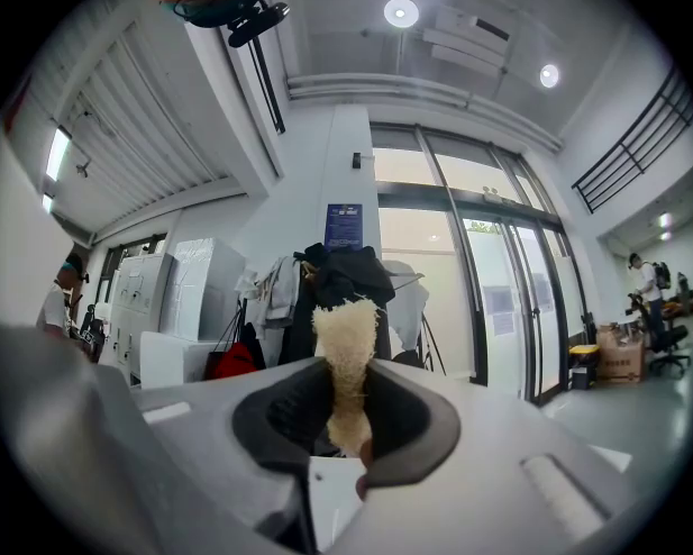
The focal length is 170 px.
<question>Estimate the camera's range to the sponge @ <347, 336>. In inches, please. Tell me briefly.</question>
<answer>The depth is 3.6 in.</answer>
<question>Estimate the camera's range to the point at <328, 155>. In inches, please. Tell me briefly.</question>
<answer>The depth is 65.7 in.</answer>
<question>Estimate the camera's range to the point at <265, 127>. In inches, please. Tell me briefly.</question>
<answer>The depth is 42.4 in.</answer>
